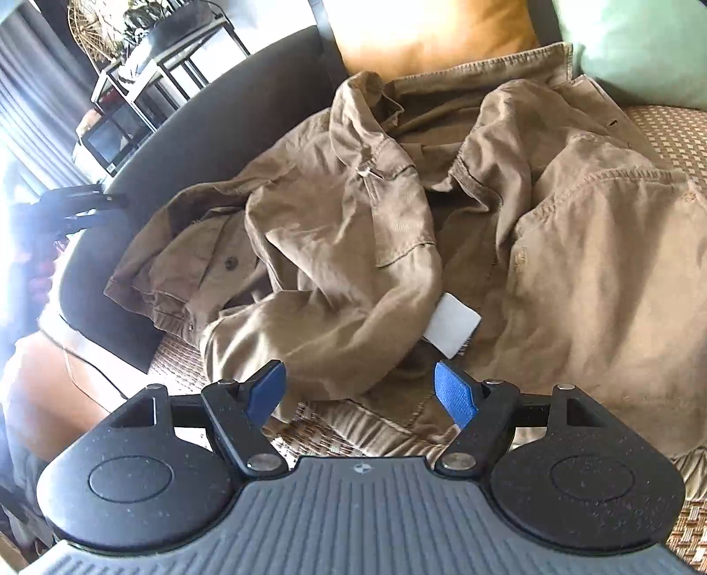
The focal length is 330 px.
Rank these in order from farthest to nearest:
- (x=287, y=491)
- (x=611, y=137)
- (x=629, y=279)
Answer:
1. (x=611, y=137)
2. (x=629, y=279)
3. (x=287, y=491)

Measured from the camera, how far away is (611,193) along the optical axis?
0.519ft

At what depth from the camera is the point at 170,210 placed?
48.4cm

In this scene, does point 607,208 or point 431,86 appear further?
point 431,86

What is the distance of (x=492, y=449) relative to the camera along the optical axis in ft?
0.206

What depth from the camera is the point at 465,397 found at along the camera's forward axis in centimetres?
9.9

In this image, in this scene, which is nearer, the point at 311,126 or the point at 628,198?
the point at 628,198

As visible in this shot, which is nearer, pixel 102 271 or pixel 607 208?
pixel 607 208

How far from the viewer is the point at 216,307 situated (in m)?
0.403

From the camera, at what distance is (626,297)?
5.77 inches

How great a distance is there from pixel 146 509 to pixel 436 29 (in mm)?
616

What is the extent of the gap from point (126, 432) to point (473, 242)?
0.265 metres

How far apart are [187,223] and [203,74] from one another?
2.956ft

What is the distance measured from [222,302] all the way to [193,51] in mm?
1048

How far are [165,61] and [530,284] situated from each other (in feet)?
3.297

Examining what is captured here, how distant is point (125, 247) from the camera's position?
0.442 m

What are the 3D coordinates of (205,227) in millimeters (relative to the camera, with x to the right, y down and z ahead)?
(-239, -114, 454)

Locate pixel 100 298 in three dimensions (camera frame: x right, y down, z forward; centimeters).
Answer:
(-41.3, -0.5, 40.0)

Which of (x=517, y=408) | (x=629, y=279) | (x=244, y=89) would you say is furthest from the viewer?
(x=244, y=89)

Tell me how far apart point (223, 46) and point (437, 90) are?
90.6cm

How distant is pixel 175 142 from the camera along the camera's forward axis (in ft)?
1.641

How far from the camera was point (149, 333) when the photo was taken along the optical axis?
1.513 ft

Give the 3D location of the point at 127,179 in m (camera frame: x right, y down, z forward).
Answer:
(-0.422, -0.219, 0.451)
